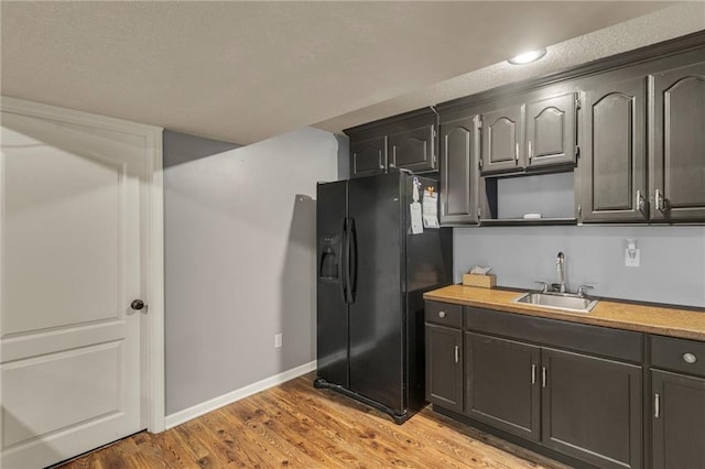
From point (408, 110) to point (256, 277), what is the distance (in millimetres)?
1926

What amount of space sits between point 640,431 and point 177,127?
10.7ft

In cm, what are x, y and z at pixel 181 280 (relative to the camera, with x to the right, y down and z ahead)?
(-125, 33, 255)

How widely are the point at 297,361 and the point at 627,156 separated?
302 cm

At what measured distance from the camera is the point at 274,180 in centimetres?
315

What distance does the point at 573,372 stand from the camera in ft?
6.57

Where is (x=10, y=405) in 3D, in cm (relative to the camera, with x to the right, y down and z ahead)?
(-187, 94, 192)

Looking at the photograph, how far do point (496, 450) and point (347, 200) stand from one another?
2.02 m

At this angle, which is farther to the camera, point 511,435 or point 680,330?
point 511,435

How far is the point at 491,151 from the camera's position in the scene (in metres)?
2.58

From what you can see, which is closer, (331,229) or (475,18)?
(475,18)

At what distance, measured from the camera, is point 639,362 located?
1.80 m

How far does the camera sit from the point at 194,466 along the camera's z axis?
2.09 metres

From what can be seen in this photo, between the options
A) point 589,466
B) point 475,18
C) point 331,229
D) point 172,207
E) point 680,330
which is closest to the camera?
point 475,18

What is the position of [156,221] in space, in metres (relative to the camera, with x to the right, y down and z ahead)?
(-1.34, -0.09, 2.40)

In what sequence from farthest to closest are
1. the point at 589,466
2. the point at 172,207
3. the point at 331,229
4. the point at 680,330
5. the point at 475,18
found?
1. the point at 331,229
2. the point at 172,207
3. the point at 589,466
4. the point at 680,330
5. the point at 475,18

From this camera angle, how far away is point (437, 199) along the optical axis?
2.86 meters

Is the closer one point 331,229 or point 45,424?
point 45,424

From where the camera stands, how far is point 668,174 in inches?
76.3

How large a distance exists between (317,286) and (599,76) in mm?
2518

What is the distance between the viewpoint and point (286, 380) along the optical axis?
128 inches

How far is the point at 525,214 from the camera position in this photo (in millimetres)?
2701

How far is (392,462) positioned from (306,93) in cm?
219
